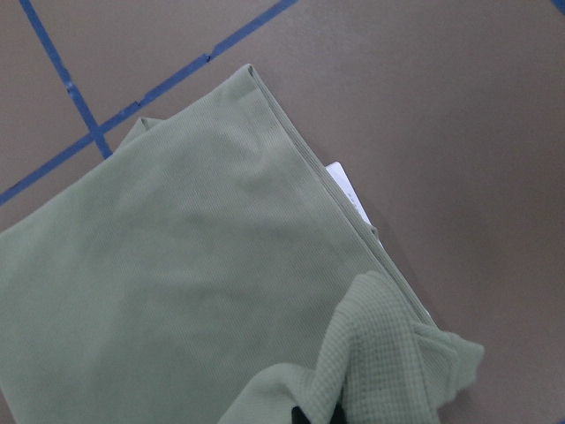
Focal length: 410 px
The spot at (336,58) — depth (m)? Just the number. 0.357
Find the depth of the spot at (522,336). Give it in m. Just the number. 0.297
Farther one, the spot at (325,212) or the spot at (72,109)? spot at (72,109)
